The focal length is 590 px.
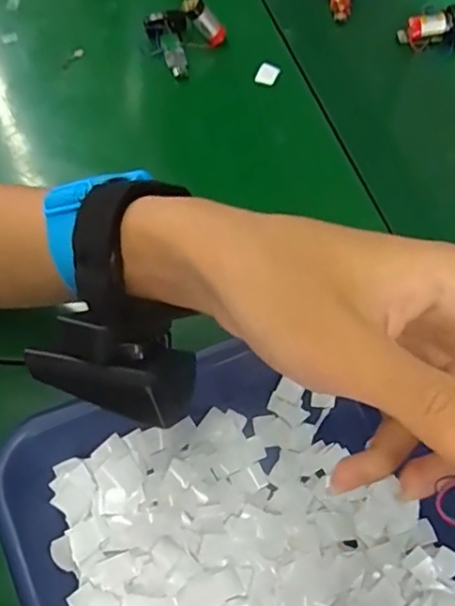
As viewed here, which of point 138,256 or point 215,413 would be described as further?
point 215,413

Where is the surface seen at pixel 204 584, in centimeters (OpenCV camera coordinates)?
(-1.4, 15.9, 31.8)

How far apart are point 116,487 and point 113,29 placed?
1.185ft

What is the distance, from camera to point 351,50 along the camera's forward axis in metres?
0.518

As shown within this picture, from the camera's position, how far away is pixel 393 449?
204 mm

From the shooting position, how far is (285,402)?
0.373m

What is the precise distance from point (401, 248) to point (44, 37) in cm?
41.8

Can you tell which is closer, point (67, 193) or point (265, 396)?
point (67, 193)

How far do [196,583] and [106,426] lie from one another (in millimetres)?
105

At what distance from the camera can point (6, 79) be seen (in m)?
0.479

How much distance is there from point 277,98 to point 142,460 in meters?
0.302

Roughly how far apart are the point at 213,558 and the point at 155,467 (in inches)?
2.56

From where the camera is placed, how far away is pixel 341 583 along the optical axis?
31.9cm

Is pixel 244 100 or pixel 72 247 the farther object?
pixel 244 100

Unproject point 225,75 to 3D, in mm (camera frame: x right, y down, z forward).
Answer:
(0, -180, 491)

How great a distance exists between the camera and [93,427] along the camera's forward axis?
0.350m

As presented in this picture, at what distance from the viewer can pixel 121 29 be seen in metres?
0.497

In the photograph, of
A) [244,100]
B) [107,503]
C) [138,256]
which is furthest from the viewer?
[244,100]

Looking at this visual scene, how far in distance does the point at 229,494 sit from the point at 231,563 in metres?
0.039

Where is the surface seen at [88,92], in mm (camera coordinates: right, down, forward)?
(-106, -161, 482)

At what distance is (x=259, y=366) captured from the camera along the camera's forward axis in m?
0.368

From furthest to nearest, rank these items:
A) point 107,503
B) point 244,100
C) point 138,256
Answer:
1. point 244,100
2. point 107,503
3. point 138,256

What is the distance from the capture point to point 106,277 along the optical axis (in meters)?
0.233
